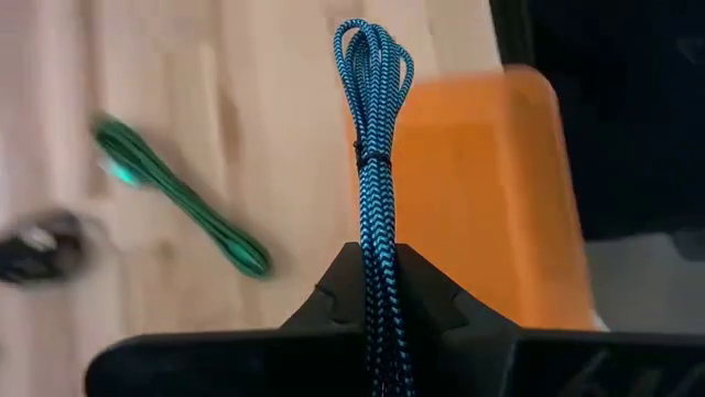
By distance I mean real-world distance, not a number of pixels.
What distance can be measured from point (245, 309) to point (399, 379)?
8.41 inches

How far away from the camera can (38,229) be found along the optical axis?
264mm

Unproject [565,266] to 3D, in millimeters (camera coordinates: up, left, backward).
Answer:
(-49, -158, -266)

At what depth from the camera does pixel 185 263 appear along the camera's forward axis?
10.64 inches

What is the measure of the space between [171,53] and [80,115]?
8.5cm

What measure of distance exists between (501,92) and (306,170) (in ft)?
0.561

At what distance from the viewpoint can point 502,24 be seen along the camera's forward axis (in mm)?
293

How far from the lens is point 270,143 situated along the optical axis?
281 mm

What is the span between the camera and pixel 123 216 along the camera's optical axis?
272 millimetres

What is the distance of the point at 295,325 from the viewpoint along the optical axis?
6.1cm

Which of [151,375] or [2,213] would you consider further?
[2,213]

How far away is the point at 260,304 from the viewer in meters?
0.269

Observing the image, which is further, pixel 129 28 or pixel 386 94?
pixel 129 28

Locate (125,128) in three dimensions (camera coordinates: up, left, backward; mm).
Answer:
(57, 179, -276)

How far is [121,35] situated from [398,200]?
0.849 ft

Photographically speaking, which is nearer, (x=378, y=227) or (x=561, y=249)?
(x=378, y=227)

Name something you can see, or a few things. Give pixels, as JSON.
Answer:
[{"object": "teal cable", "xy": [372, 165]}]

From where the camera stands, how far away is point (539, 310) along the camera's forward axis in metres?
0.264
